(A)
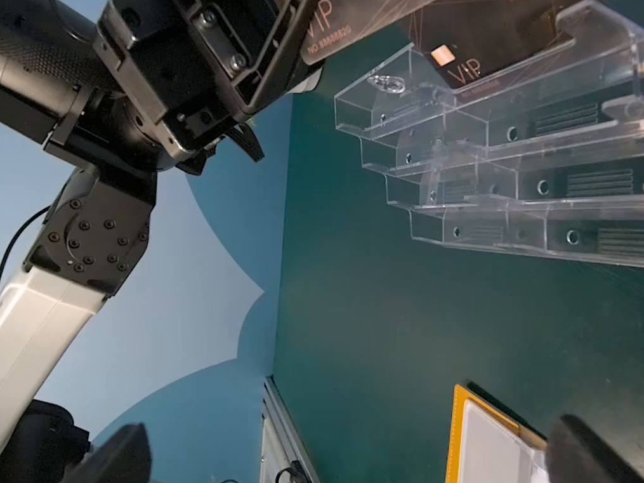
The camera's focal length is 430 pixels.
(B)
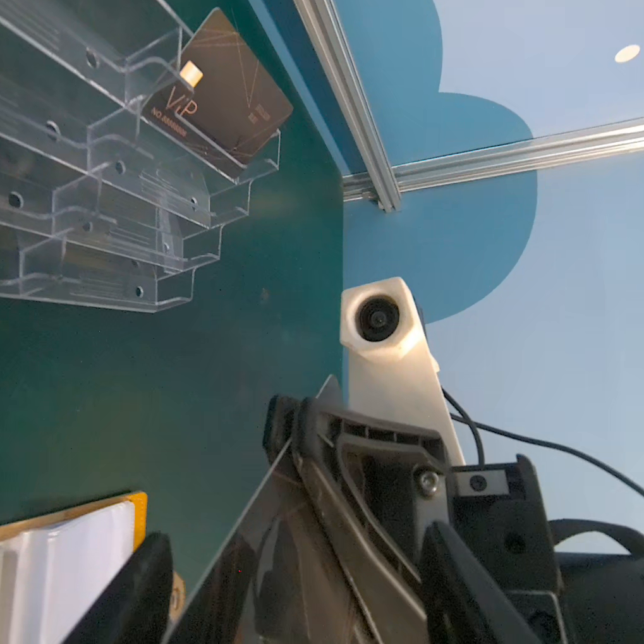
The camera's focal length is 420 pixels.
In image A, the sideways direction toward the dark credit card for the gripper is right.
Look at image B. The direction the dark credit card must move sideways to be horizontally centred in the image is right.
